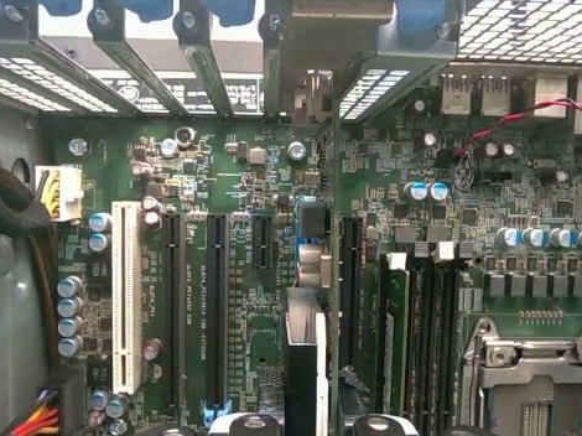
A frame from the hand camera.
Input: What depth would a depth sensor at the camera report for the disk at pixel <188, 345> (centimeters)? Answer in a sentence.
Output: I'd need a view that shows the disk, and this one doesn't.
Input: Distance of the green motherboard at pixel <263, 177> from the lens (centimeters)? Answer in a sentence.
Output: It's roughly 23 centimetres from the lens.
Input: Locate a metal bracket and estimate the distance from the camera (centimeters).
Output: <316, 55>, 13 centimetres
Input: Depth of the CPU socket from the viewer (centimeters)? Answer in a sentence.
Output: That's 23 centimetres.
Input: Point <103, 170>: less than 10 centimetres from camera? Return a boolean.
Output: False
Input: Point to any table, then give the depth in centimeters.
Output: The camera can't see the table from here.
Input: What is the direct line distance between point <117, 424> and point <224, 408> (centimeters)? Answer in a sentence.
Output: That's roughly 5 centimetres.
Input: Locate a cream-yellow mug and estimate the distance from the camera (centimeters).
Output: I don't see the cream-yellow mug anywhere in the frame.
